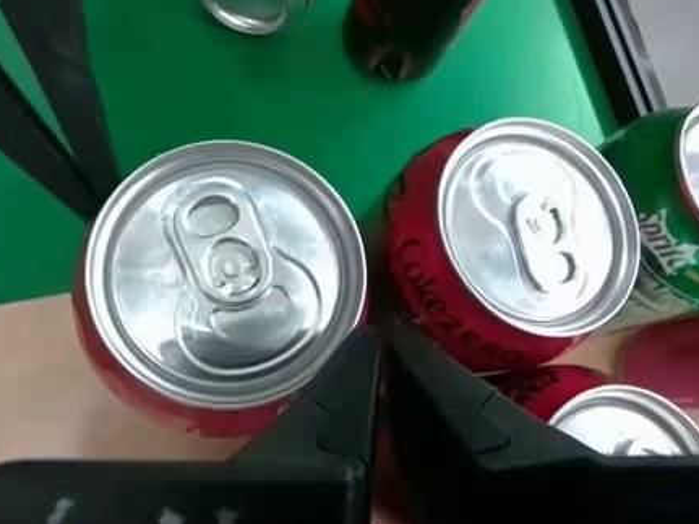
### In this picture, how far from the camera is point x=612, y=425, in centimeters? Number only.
12

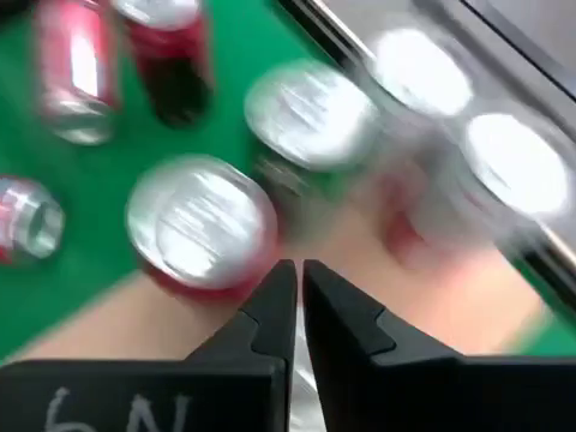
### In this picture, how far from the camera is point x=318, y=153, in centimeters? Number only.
18

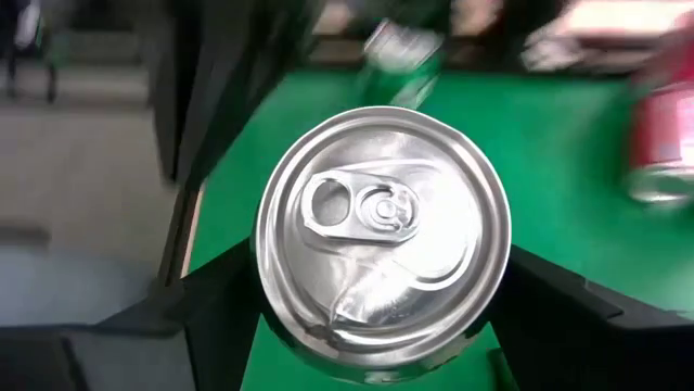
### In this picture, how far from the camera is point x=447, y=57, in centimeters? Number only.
46

